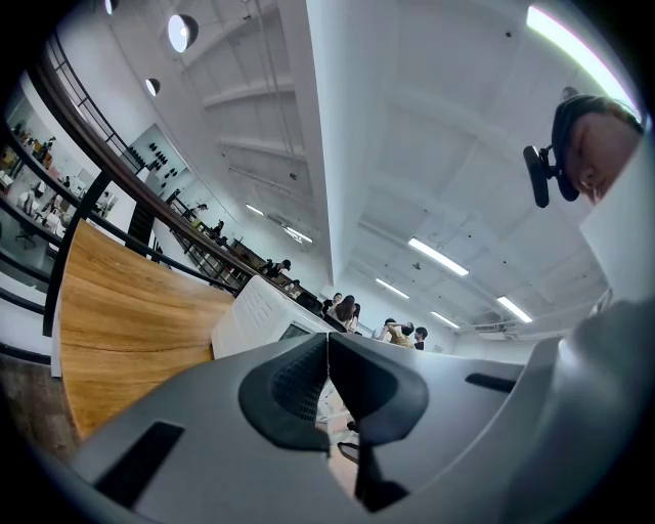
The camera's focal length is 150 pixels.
Camera distance of the oven @ (257, 318)? (Unit: m) 0.3 metres
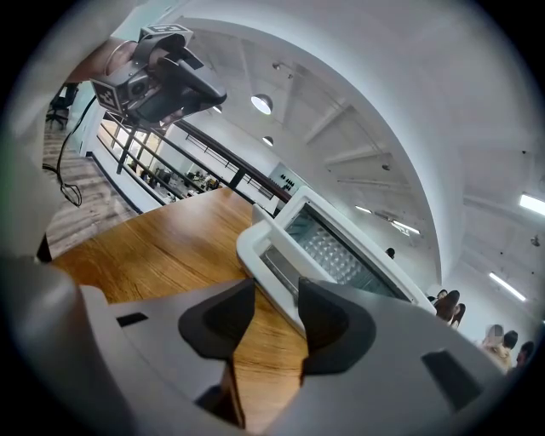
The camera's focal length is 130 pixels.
Camera distance of the point at (191, 280)? (Unit: m) 0.2 metres
